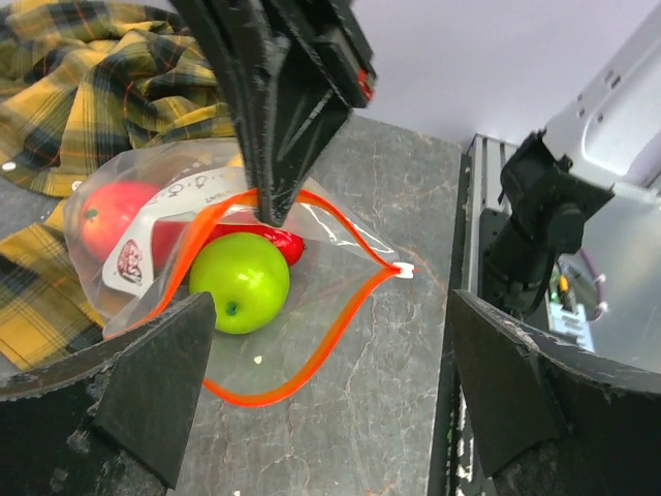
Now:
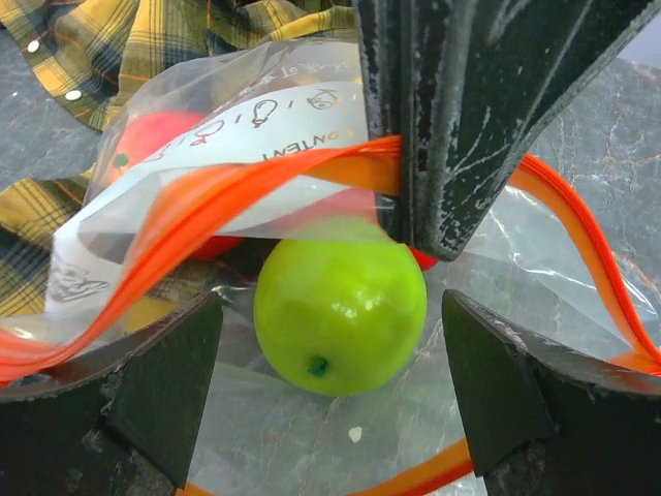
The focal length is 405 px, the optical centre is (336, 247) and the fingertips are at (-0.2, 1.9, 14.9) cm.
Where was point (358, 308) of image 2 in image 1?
[254, 276]
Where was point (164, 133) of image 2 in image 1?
[130, 195]
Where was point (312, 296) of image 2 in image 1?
[226, 270]
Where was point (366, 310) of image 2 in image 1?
[258, 276]
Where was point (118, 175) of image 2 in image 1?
[93, 221]
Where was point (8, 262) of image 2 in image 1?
[4, 284]
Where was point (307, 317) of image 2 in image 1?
[224, 282]
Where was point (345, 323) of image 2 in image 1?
[246, 285]
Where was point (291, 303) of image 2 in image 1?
[215, 274]
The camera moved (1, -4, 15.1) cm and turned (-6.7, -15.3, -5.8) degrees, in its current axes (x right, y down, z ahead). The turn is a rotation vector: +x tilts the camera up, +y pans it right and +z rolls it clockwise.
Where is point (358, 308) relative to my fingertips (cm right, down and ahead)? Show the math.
Same point in image 1: (254, 276)
Lens distortion: small
Corrected for the turn = (254, 276) rotated by (6.7, 15.3, 5.8) degrees = (363, 225)
Parallax in y = 225 − 308 = -83 px
Pixels from centre = 225 − 247 = -22 px
Depth = (focal length × move down − pixels from centre × move ahead) ÷ parallax = (405 × (-4) − (-22) × 15.1) ÷ (-83) = (-1620 − (-332.2)) ÷ (-83) = -1287.8 ÷ (-83) = 15.5 cm
Right of the camera = (x − centre x) × depth ÷ focal length = (358 − 336) × 15.5 ÷ 405 = 0.8 cm
Down from the camera = (y − centre y) × depth ÷ focal length = (308 − 247) × 15.5 ÷ 405 = 2.3 cm
From the fingertips = (right, down, depth) − fingertips = (0.8, 2.3, 15.5) − (-0.2, 1.9, 14.9) = (1.0, 0.4, 0.6) cm
Would closing now pinch that exact spot? yes
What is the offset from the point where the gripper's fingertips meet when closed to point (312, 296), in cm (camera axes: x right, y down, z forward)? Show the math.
Same point in image 1: (226, 270)
Lens distortion: small
Corrected for the turn = (226, 270) rotated by (6.7, 15.3, 5.8) degrees = (337, 217)
Parallax in y = 217 − 296 = -79 px
Pixels from centre = 217 − 247 = -30 px
Depth = (focal length × move down − pixels from centre × move ahead) ÷ parallax = (405 × (-4) − (-30) × 15.1) ÷ (-79) = (-1620 − (-453)) ÷ (-79) = -1167 ÷ (-79) = 14.8 cm
Right of the camera = (x − centre x) × depth ÷ focal length = (312 − 336) × 14.8 ÷ 405 = -0.9 cm
Down from the camera = (y − centre y) × depth ÷ focal length = (296 − 247) × 14.8 ÷ 405 = 1.8 cm
From the fingertips = (right, down, depth) − fingertips = (-0.9, 1.8, 14.8) − (-0.2, 1.9, 14.9) = (-0.7, -0.1, -0.1) cm
Would closing now pinch that exact spot? yes
